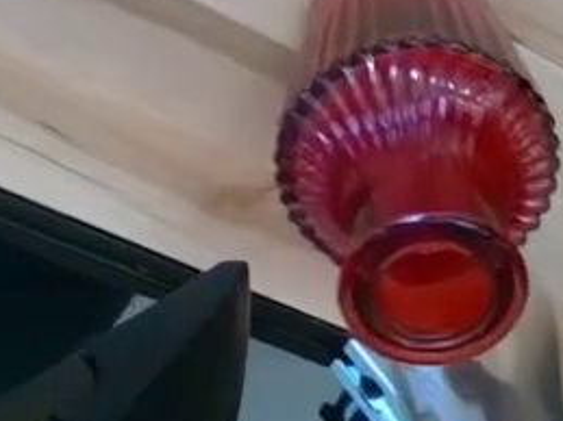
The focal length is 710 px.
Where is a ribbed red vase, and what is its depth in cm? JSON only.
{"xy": [418, 137], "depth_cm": 13.9}
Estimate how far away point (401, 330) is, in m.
0.12
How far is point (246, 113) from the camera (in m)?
0.24
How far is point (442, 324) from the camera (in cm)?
12.5
